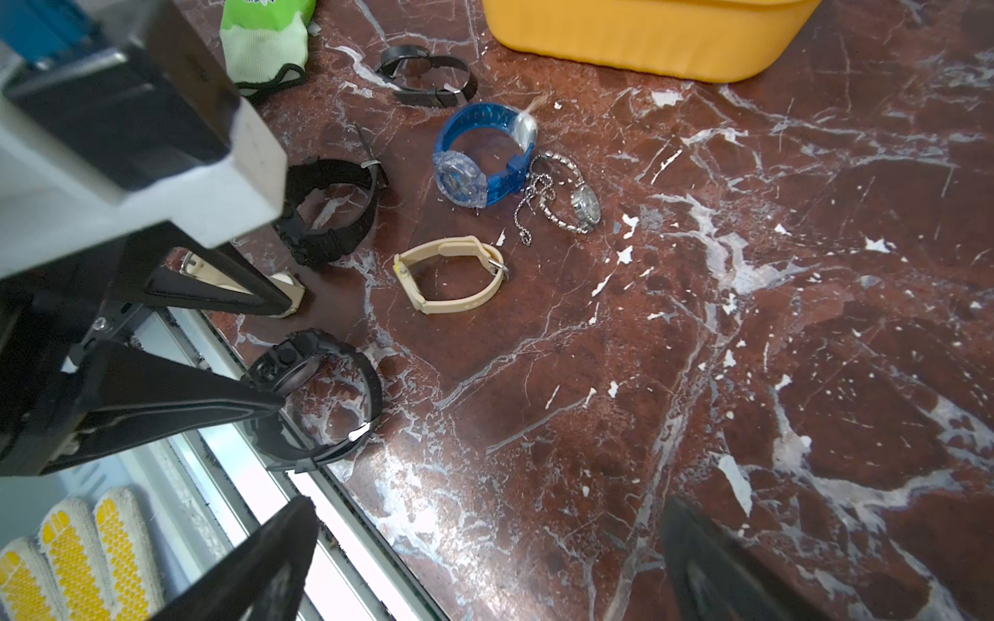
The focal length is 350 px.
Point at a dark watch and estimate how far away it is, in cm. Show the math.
Pixel: (433, 98)
Endpoints: (380, 65), (475, 94)
Size in pixels = sqrt((475 - 380)^2 + (94 - 65)^2) = 99 px
Real size: about 7.8 cm
Depth = focal length * real size / size in pixels = 350 * 7.8 / 99 = 27.6 cm
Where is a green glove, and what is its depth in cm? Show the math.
Pixel: (264, 27)
Endpoints: (223, 49), (306, 49)
Size in pixels = 306 - 223 = 83 px
Real size: about 7.6 cm
Depth = focal length * real size / size in pixels = 350 * 7.6 / 83 = 32.0 cm
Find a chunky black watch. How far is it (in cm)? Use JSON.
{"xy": [288, 365], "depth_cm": 19.0}
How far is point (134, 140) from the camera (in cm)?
8.0
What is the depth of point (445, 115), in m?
0.287
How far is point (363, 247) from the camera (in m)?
0.263
